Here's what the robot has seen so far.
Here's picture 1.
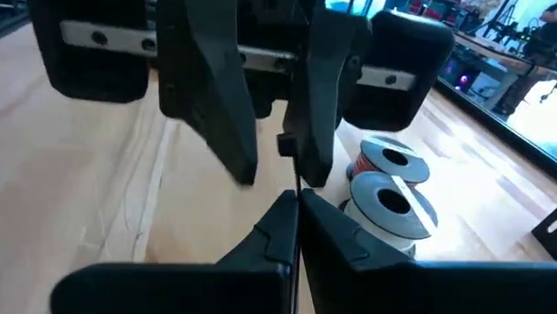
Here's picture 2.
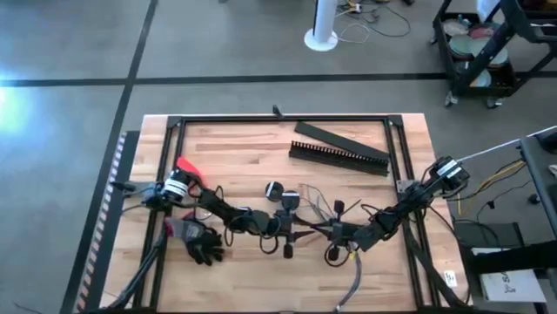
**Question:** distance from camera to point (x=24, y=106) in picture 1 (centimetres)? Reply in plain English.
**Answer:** The range from the camera to point (x=24, y=106) in picture 1 is 23.1 cm.

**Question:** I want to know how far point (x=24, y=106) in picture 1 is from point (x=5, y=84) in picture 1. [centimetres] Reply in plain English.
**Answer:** Between point (x=24, y=106) in picture 1 and point (x=5, y=84) in picture 1, the distance is 4.0 cm.

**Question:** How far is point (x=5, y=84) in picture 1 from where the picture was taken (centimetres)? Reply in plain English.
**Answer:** The distance from the camera to point (x=5, y=84) in picture 1 is 24.6 cm.

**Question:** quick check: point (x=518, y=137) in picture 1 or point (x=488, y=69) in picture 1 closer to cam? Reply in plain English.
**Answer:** In the depth comparison of point (x=518, y=137) in picture 1 and point (x=488, y=69) in picture 1, the closer one is point (x=518, y=137) in picture 1.

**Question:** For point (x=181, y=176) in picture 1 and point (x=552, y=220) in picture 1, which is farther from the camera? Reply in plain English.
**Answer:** Of the pair point (x=181, y=176) in picture 1 and point (x=552, y=220) in picture 1, the one farther out is point (x=552, y=220) in picture 1.

